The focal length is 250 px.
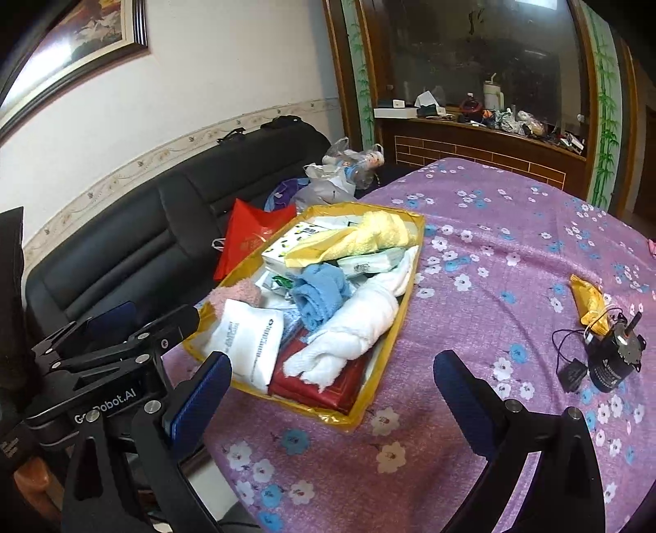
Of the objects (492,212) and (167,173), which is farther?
(167,173)

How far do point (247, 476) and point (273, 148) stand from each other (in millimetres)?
1338

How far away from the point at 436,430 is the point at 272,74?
1756 millimetres

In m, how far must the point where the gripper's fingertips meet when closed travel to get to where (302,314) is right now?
0.071

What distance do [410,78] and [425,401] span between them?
1652mm

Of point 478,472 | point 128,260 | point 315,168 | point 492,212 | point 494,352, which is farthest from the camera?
point 315,168

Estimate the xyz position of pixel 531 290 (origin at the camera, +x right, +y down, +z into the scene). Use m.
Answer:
(0.257, 0.012, 0.251)

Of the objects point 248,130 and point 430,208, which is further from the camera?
point 248,130

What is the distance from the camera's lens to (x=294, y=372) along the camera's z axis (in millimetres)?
158

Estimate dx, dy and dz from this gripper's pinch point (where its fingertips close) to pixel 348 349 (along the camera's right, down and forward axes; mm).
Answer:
(10, 10, 37)

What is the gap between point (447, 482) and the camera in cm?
12.6

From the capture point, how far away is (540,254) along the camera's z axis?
10.05 inches

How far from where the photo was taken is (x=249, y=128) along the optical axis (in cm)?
121.7

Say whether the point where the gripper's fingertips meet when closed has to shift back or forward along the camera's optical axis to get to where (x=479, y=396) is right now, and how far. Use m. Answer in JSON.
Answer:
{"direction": "back", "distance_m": 0.059}

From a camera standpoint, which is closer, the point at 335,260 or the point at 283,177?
the point at 335,260

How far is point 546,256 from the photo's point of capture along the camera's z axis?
0.823 ft

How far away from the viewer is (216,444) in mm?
168

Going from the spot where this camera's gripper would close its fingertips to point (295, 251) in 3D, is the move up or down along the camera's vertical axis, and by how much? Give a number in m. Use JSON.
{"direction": "up", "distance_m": 0.063}

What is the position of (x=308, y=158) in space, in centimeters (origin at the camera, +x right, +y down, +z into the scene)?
(-12.7, -68.2, 129.0)

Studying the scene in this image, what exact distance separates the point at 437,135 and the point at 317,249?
123.6 centimetres

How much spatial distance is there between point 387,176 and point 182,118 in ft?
3.735

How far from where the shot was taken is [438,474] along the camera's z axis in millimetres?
133

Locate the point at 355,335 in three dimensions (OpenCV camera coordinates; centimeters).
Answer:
(1.7, 3.7, 17.0)

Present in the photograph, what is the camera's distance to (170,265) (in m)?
0.875

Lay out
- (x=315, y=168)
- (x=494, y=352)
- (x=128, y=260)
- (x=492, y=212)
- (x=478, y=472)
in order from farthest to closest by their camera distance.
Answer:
(x=315, y=168) → (x=128, y=260) → (x=492, y=212) → (x=494, y=352) → (x=478, y=472)

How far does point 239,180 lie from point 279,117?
1.749 feet

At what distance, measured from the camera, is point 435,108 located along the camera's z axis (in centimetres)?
100.8
